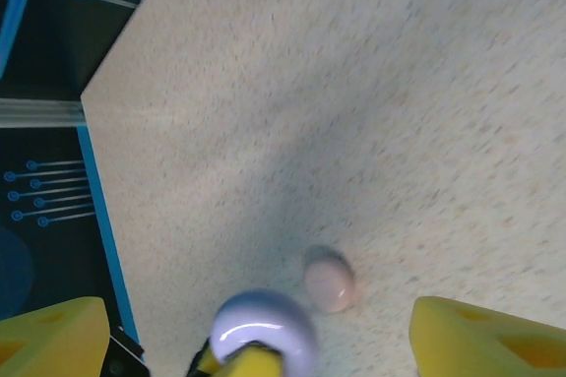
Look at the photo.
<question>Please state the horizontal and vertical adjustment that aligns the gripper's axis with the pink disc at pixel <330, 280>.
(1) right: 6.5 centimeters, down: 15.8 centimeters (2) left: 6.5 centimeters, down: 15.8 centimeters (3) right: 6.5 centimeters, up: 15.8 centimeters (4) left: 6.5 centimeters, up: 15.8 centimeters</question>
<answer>1</answer>
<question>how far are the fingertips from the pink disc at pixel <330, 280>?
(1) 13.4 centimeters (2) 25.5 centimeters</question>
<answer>2</answer>
